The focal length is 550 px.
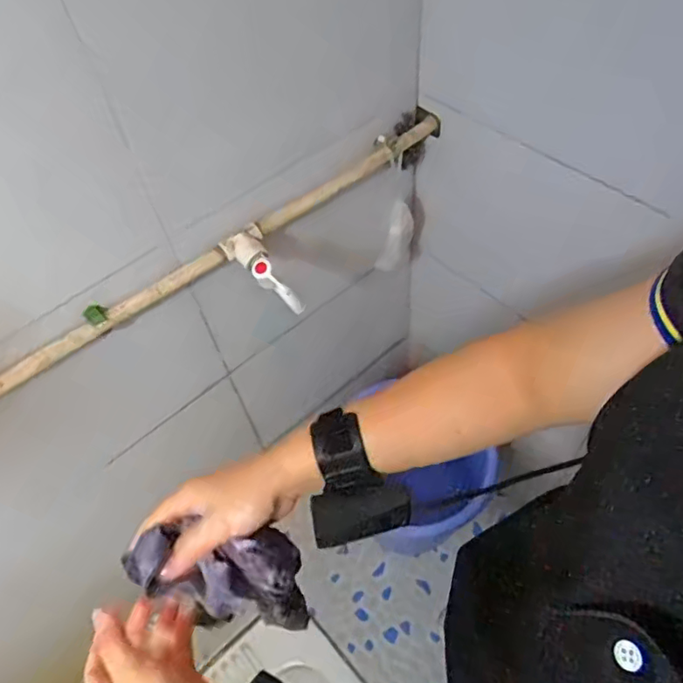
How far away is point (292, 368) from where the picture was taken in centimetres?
109.3

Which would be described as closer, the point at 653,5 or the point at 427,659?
the point at 653,5

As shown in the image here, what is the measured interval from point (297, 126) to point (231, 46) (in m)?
0.127

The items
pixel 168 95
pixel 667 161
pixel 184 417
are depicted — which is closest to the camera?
pixel 667 161

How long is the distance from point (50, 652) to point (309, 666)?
50.7 cm

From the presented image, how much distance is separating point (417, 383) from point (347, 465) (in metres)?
0.080

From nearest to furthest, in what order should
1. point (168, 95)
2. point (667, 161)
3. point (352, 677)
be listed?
point (667, 161), point (168, 95), point (352, 677)

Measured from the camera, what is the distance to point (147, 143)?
781mm

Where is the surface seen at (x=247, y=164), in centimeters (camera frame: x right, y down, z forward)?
(-13.6, -25.6, 79.7)

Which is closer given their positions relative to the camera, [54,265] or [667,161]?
[667,161]

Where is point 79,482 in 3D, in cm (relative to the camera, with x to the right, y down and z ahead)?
(-44.6, 24.1, 93.9)

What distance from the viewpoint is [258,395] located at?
1.087 m

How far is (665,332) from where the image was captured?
0.268m

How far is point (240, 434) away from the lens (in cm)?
109.6

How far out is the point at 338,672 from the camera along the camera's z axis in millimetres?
1168

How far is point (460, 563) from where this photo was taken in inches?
16.98

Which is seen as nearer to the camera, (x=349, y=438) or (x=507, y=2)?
(x=507, y=2)

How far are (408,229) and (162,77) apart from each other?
424 mm

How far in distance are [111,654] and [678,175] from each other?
63.9 cm

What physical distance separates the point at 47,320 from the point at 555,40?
0.636 m

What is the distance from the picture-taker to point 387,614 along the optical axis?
1226 mm

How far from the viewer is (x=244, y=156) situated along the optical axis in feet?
2.579

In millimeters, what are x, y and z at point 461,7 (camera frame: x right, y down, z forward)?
(80, -222, 366)
